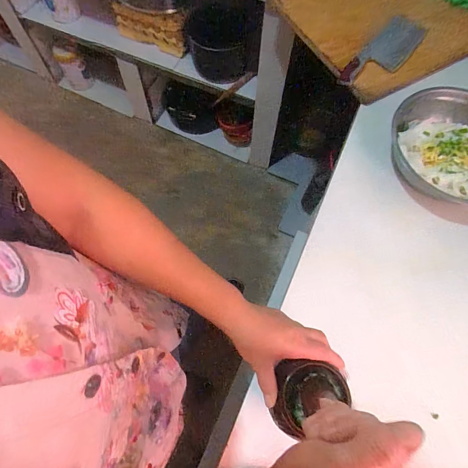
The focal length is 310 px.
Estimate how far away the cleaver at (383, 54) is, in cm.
64.6
